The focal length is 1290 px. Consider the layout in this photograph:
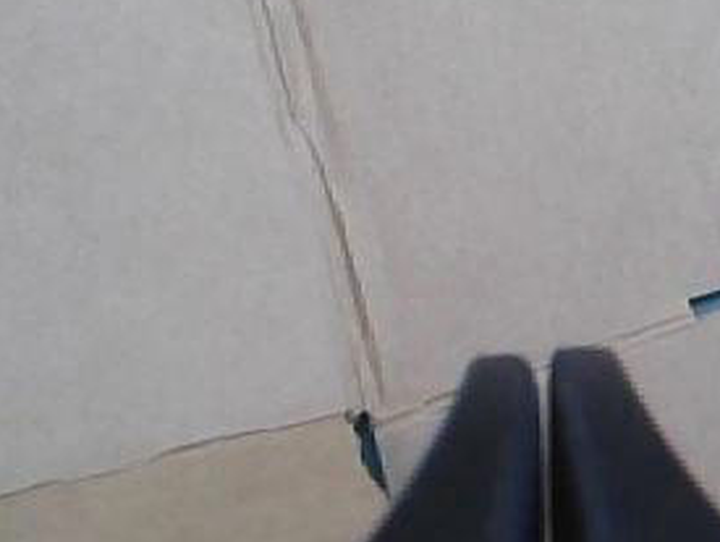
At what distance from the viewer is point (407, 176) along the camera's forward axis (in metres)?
0.247

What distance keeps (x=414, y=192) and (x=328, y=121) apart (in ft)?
0.074

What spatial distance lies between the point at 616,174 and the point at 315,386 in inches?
2.67

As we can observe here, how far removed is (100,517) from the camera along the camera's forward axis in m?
0.237

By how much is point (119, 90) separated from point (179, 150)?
1.8 cm

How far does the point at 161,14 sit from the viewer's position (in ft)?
0.862

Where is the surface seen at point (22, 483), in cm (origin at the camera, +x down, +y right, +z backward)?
(3.6, -5.7, -24.0)

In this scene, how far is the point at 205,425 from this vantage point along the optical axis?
239mm

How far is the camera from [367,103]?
25.2cm

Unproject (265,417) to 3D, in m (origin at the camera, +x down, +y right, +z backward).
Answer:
(0.025, -0.016, -0.238)

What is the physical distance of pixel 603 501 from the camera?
0.090 meters

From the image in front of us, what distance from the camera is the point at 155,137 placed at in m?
0.256

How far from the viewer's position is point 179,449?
238 millimetres

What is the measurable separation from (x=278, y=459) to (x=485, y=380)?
129 millimetres

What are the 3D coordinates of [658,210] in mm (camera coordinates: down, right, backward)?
(-11, 56, -239)

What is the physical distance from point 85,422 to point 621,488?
165 mm

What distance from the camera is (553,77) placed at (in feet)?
0.816
